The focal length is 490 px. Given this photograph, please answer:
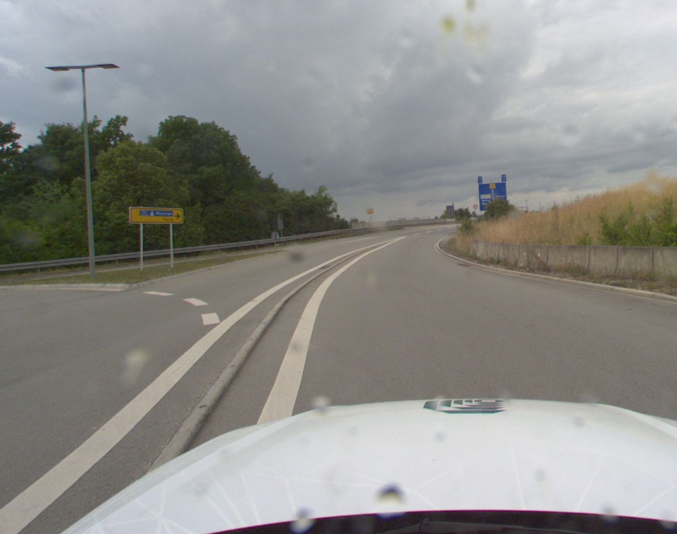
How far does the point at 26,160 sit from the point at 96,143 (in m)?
5.69

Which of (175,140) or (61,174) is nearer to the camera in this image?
(61,174)

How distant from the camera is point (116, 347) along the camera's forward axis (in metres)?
7.63

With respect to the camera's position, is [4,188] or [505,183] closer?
[4,188]

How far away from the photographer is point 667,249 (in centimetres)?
919

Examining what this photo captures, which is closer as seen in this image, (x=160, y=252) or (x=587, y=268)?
(x=587, y=268)

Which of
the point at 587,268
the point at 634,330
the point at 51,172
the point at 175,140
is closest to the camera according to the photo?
the point at 634,330

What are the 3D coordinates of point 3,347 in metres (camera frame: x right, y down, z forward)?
(-4.48, 1.04, 8.34)

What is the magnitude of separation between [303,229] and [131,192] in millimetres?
20908

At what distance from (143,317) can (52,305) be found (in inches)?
187

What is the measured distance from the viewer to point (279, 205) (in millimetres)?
52927

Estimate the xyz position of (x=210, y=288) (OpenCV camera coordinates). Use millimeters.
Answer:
(-3410, 535, 15411)

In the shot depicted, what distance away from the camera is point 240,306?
35.4ft

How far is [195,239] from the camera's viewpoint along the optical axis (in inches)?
1547

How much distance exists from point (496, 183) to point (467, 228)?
29.3m

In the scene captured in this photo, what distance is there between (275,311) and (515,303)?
427 centimetres

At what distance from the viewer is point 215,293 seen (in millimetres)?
13788

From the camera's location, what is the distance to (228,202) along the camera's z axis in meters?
50.6

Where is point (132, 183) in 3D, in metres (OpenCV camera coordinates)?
(-13.96, -6.05, 38.84)

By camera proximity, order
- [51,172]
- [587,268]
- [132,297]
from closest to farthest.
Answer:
[587,268]
[132,297]
[51,172]

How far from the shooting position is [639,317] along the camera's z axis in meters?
6.38

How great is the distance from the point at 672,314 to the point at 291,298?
7.68m

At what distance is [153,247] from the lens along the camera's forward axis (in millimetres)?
36554
